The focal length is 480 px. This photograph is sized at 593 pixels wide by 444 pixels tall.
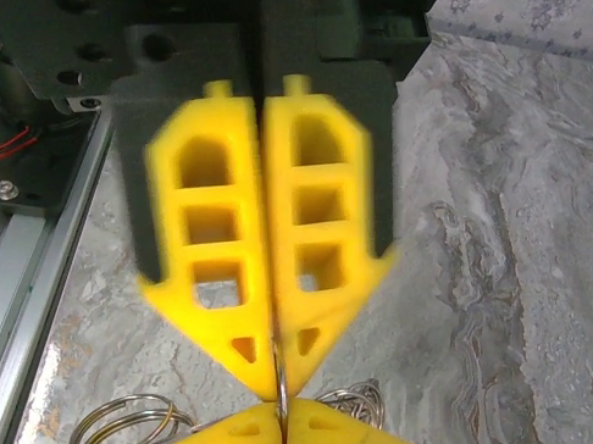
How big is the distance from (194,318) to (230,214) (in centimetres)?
2.1

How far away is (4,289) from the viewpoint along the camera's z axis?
0.917ft

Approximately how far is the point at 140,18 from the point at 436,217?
13.31 inches

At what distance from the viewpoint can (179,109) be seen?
87 mm

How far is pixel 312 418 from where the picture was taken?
0.266 feet

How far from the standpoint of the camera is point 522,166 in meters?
0.468

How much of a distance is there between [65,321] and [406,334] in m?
0.217

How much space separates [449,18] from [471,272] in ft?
1.402

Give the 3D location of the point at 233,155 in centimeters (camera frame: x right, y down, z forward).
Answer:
(-1.2, -1.2, 8.9)

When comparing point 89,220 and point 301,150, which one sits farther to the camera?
point 89,220

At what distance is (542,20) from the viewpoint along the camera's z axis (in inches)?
25.83

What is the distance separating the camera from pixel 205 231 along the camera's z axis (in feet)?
0.312

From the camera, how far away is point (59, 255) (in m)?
0.302

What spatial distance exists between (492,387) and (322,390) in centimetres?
11.5

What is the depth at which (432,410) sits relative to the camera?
289 mm

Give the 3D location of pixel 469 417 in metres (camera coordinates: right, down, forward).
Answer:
(0.107, 0.121, 0.291)

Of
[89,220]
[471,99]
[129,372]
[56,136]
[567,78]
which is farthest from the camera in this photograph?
[567,78]

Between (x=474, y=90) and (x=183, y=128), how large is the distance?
51.7 cm

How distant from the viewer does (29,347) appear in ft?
0.858

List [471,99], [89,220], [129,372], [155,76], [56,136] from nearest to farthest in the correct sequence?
[155,76] → [129,372] → [89,220] → [56,136] → [471,99]

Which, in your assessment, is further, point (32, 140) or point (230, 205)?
point (32, 140)

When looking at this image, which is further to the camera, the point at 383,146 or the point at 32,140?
the point at 32,140

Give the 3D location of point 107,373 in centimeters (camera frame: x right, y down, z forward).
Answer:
(-10.6, 8.6, 26.0)
